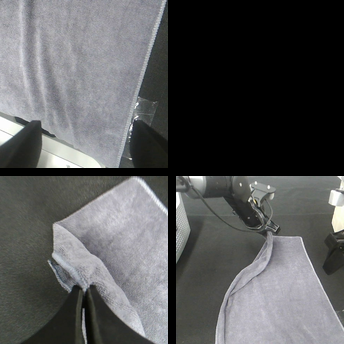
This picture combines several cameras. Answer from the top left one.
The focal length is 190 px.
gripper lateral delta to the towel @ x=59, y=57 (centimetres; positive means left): 3.6
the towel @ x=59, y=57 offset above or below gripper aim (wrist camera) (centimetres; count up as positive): 0.8
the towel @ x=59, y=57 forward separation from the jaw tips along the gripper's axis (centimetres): 18.1
